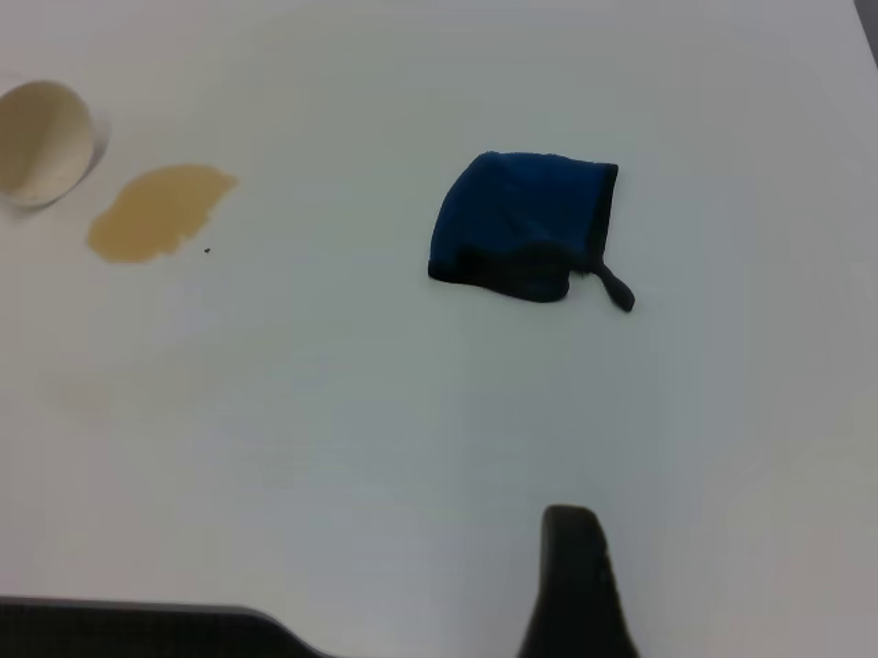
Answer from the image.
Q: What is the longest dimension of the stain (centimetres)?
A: 10.5 cm.
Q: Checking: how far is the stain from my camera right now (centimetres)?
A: 61.6 cm.
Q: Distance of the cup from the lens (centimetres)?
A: 63.0 cm.
